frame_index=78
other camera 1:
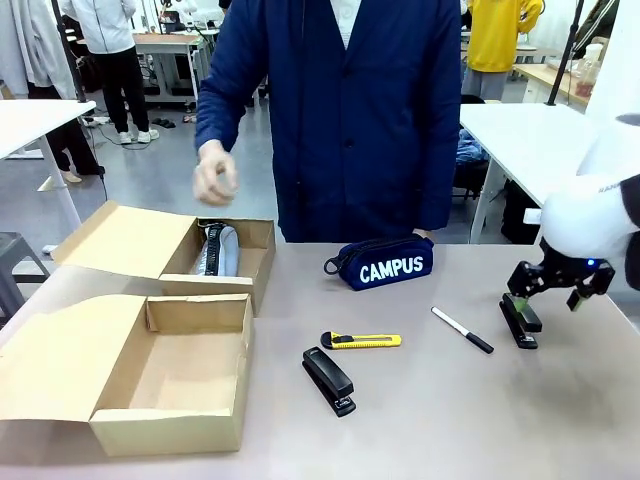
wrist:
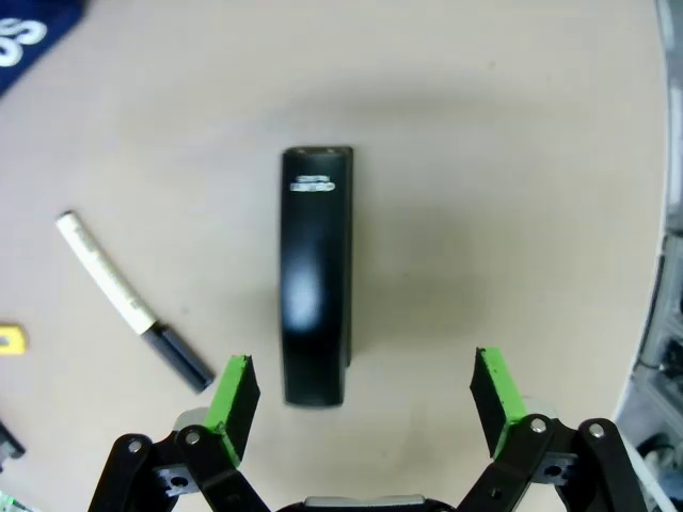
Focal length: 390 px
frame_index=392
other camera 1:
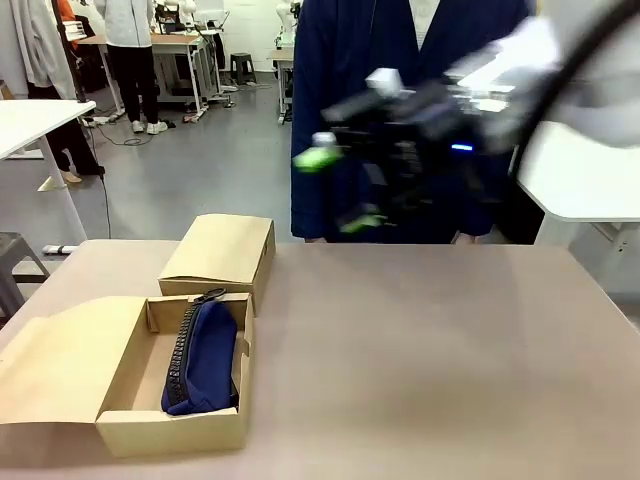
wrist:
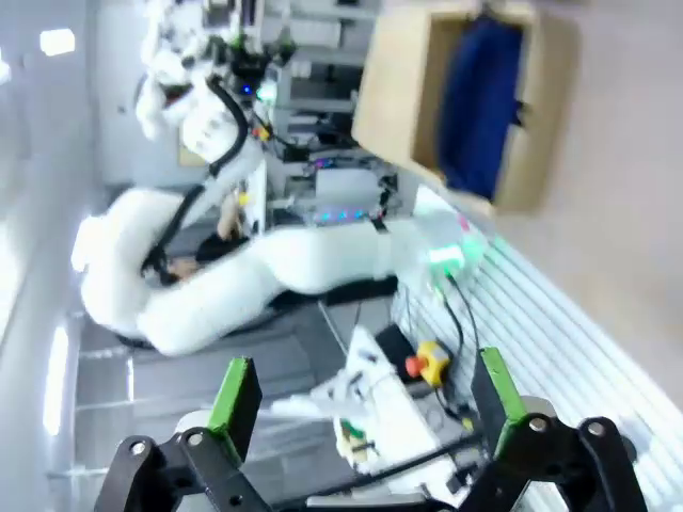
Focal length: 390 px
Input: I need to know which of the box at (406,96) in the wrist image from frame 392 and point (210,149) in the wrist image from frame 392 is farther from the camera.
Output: Point (210,149) in the wrist image from frame 392
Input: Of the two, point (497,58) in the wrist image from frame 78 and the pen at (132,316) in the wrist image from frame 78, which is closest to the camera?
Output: Point (497,58) in the wrist image from frame 78
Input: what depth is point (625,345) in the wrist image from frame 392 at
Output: 33.4 cm
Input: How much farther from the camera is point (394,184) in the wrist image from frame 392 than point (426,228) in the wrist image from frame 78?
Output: 235.3 cm
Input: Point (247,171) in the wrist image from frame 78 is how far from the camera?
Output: 18.7 cm
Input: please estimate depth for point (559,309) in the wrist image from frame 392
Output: 57.5 cm
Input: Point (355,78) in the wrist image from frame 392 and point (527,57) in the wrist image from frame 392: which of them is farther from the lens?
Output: Point (355,78) in the wrist image from frame 392
